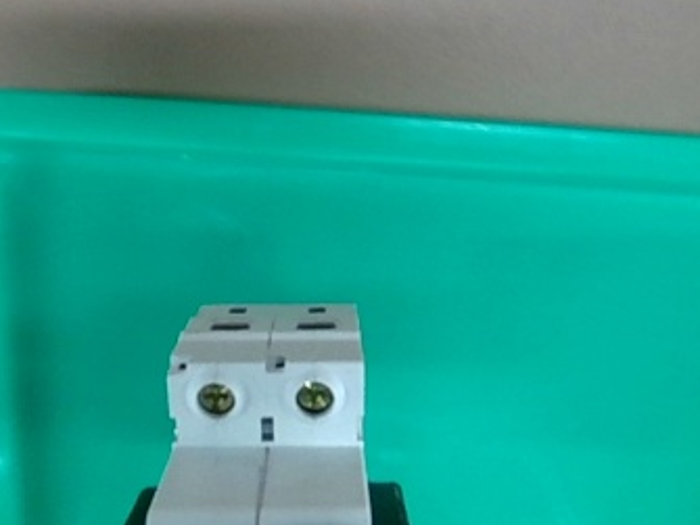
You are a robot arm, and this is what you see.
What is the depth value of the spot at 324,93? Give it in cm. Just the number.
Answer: 26.3
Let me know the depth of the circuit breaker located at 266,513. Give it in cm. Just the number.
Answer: 13.0
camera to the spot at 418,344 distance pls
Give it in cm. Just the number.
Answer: 29.1
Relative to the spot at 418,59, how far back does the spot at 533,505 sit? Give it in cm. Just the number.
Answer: 5.6
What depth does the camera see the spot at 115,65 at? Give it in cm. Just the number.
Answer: 25.7
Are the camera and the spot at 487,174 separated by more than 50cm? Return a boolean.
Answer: false
